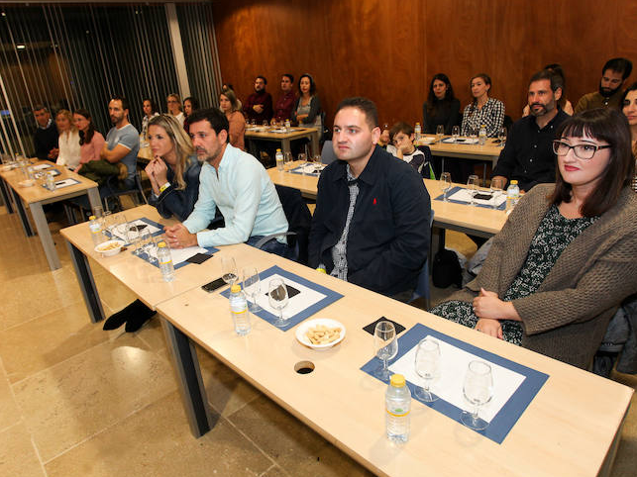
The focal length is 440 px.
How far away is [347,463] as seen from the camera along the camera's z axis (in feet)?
6.59

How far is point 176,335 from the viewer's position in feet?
6.45

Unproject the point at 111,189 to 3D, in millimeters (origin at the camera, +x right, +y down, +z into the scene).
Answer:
(-2380, -562, 4901)

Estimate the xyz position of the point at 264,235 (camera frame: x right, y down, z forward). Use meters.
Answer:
(-0.35, -0.02, 2.76)

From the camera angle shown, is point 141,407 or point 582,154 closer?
point 582,154

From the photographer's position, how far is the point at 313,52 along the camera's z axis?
7.59 meters

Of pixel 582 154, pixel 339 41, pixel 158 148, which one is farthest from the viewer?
pixel 339 41

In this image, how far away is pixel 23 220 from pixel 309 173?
3742mm

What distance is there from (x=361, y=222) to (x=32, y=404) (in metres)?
2.20

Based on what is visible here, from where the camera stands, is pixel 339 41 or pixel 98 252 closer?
pixel 98 252

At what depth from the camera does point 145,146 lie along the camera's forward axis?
6.33 metres

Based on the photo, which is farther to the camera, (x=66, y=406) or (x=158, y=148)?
(x=158, y=148)

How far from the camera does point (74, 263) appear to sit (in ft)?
10.1

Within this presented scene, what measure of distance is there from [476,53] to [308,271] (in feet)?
16.2

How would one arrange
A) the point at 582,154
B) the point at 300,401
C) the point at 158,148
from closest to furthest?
the point at 300,401 < the point at 582,154 < the point at 158,148

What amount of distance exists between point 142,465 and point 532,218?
2.12 meters

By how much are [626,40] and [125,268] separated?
5.31 metres

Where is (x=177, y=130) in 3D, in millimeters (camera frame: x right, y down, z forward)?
(-959, -736, 2928)

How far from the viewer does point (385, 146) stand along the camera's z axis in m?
3.89

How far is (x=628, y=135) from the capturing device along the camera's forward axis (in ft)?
5.40

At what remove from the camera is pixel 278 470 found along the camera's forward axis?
202cm

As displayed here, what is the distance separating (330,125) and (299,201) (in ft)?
17.7

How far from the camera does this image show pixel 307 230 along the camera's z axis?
2866mm
